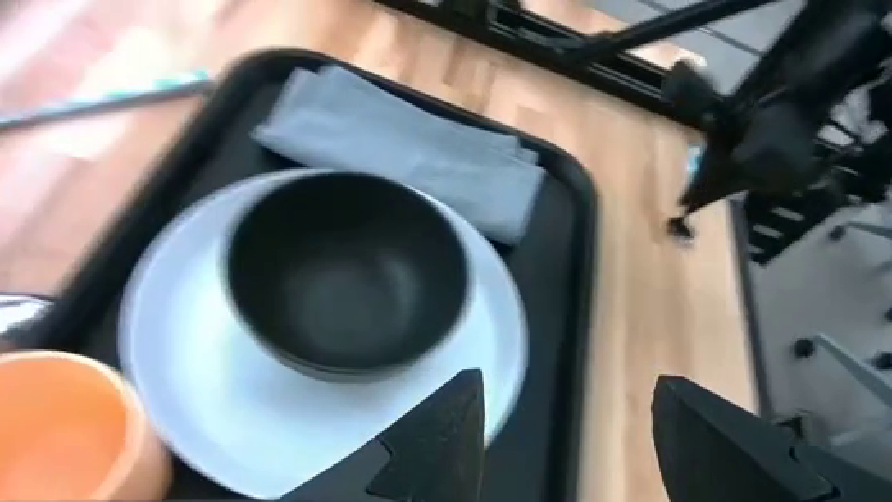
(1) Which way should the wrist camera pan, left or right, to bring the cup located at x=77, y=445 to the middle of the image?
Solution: Left.
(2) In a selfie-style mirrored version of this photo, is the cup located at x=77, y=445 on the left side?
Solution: No.
